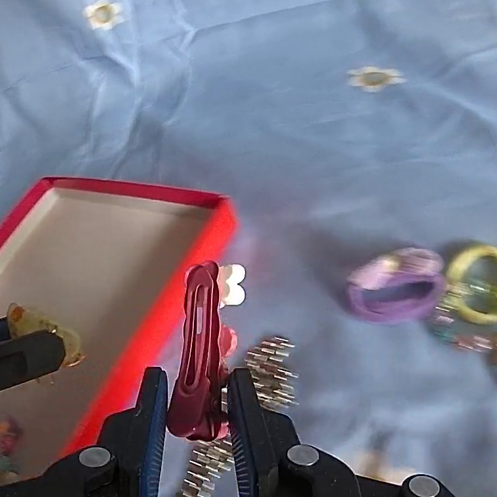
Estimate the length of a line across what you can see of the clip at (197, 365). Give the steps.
Real size ≈ 5.8 cm
Edges: (196, 440), (199, 264)
Apparent size = sqrt((199 - 196)^2 + (440 - 264)^2) = 176 px
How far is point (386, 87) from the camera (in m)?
0.271
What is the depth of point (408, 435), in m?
0.143
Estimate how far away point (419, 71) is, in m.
0.267
